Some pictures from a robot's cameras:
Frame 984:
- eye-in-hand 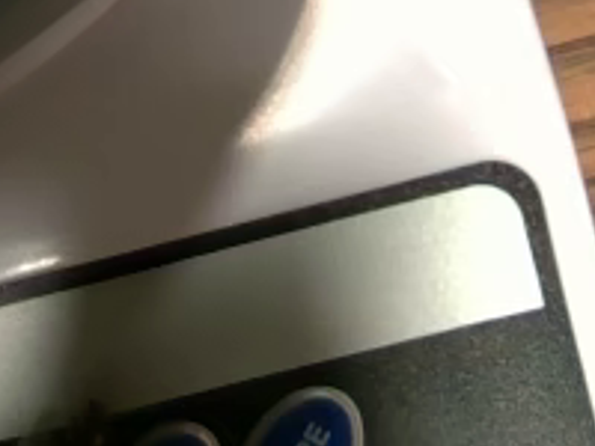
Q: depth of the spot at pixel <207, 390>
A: 0.099 m
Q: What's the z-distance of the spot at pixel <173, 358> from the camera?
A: 0.098 m
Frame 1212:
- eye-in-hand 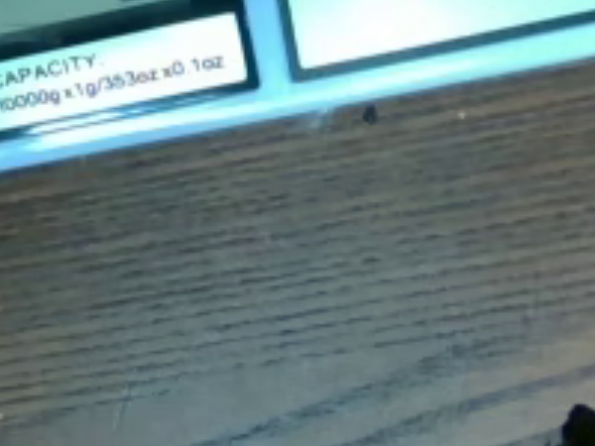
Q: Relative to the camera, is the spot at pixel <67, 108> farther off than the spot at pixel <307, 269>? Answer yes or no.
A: No
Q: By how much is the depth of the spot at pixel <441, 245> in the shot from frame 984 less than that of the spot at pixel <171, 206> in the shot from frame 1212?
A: 0.086 m
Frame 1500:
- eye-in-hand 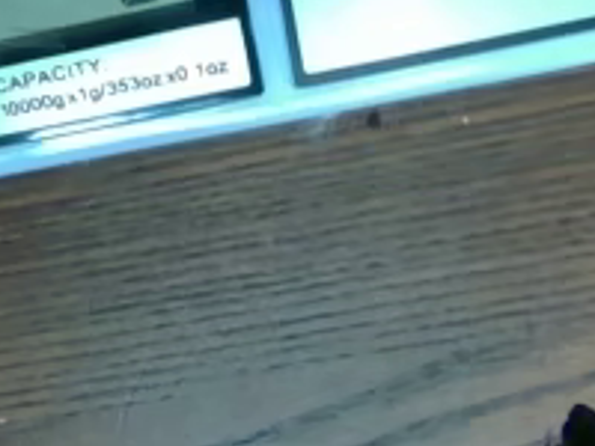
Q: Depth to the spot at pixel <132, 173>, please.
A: 0.186 m
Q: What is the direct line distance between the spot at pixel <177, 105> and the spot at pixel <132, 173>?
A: 0.025 m
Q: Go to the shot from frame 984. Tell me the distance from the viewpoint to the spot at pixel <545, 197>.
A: 0.103 m
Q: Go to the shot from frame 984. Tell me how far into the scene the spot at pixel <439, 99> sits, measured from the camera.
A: 0.101 m
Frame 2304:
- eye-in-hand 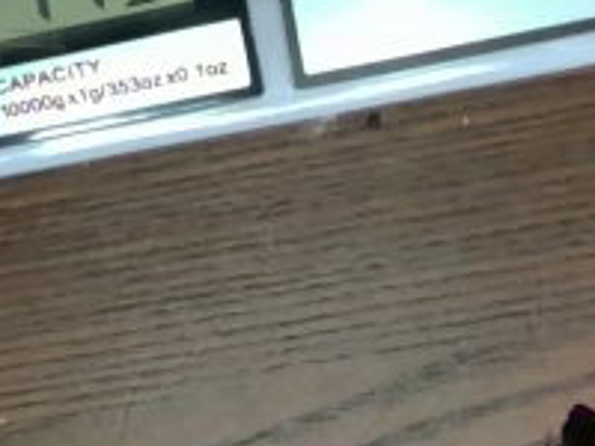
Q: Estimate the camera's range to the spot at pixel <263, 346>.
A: 0.201 m
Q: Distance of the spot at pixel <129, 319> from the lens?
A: 0.196 m
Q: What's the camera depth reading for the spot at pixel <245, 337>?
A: 0.200 m
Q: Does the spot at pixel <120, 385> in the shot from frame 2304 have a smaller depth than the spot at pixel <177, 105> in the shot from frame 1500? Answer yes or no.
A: No
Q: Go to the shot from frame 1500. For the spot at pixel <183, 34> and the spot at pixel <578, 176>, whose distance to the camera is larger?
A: The spot at pixel <578, 176>
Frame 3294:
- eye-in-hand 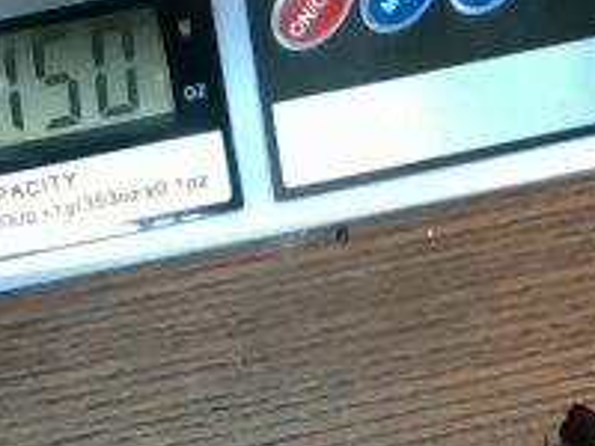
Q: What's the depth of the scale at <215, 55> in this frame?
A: 0.153 m
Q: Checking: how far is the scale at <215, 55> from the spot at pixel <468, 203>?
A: 0.061 m
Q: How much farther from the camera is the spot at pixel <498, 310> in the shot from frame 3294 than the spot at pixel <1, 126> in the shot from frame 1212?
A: 0.033 m
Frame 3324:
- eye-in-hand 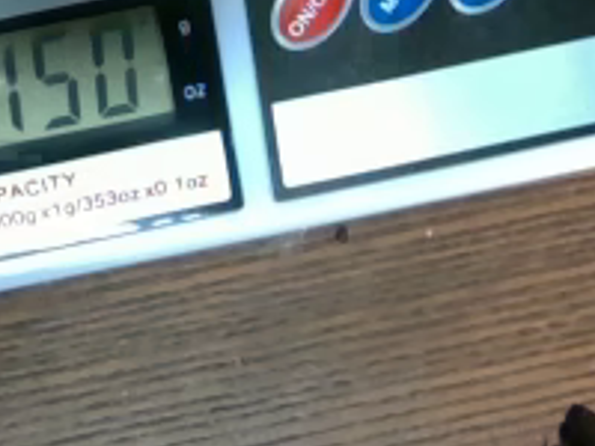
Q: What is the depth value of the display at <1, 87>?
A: 0.146 m
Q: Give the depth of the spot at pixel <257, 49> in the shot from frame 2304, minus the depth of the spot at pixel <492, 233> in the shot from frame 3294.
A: -0.028 m
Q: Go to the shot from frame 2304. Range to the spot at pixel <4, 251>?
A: 0.189 m
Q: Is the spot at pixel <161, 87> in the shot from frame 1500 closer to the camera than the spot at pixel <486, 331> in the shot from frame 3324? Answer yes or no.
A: Yes
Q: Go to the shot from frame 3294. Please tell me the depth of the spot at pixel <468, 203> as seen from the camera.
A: 0.189 m
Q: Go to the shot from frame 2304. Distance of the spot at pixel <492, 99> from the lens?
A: 0.187 m
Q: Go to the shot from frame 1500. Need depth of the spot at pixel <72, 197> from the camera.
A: 0.186 m
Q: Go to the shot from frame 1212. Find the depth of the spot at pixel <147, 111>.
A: 0.166 m
